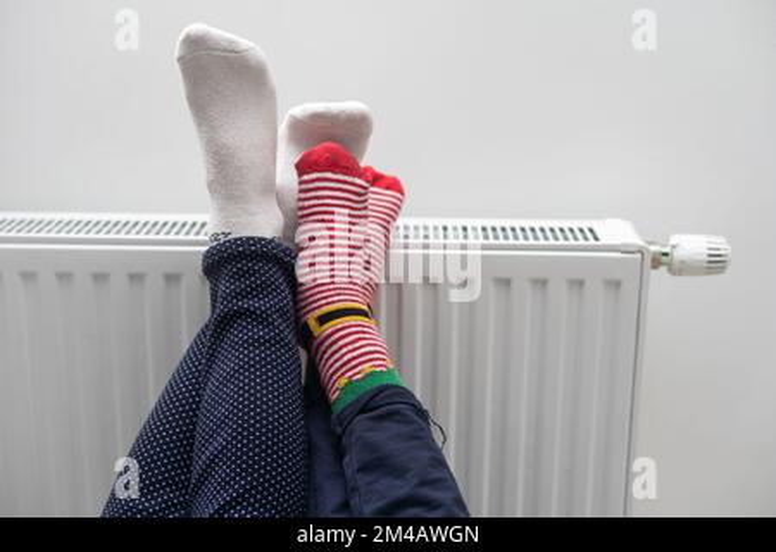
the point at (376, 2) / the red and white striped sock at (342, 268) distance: 1.2 ft
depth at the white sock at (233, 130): 4.0 ft
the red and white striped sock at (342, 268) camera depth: 4.1 ft
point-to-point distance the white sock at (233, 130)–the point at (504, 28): 1.2 ft
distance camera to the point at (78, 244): 4.3 ft
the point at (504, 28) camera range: 4.6 ft
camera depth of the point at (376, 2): 4.6 ft
